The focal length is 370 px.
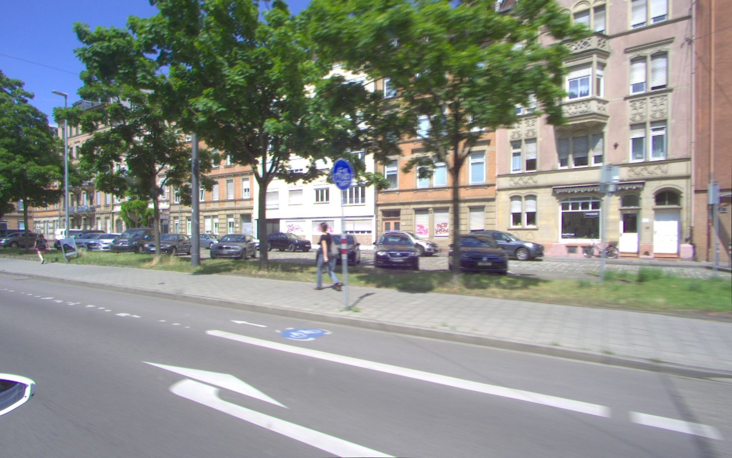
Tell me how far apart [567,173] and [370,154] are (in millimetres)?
17230

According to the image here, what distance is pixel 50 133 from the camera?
2848cm

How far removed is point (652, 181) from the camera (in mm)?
20382

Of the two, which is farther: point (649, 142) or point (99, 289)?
point (649, 142)

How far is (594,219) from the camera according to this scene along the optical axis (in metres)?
26.6

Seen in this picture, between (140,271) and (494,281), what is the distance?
42.8ft

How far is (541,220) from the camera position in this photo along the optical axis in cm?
2370

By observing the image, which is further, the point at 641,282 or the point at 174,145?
the point at 174,145

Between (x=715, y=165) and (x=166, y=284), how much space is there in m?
25.3

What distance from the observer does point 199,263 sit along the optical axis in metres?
15.7

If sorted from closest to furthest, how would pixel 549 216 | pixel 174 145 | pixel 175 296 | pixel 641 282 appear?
pixel 175 296 → pixel 641 282 → pixel 174 145 → pixel 549 216

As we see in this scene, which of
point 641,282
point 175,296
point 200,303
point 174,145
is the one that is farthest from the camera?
point 174,145

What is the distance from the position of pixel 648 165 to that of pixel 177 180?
25.2 metres

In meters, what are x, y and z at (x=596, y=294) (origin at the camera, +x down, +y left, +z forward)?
(1.31, -5.42, 8.81)

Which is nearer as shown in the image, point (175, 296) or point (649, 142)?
point (175, 296)

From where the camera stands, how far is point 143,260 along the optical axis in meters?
17.3

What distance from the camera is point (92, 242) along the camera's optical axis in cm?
2679

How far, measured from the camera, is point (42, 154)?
25.3 metres

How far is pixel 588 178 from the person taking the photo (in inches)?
873

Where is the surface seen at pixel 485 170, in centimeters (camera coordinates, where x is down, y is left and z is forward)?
(-438, -823, 2584)

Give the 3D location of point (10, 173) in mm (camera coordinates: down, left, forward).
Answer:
(-3764, 22305, 23445)

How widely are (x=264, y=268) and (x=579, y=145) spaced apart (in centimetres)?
2000

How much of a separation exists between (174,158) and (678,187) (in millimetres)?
25676
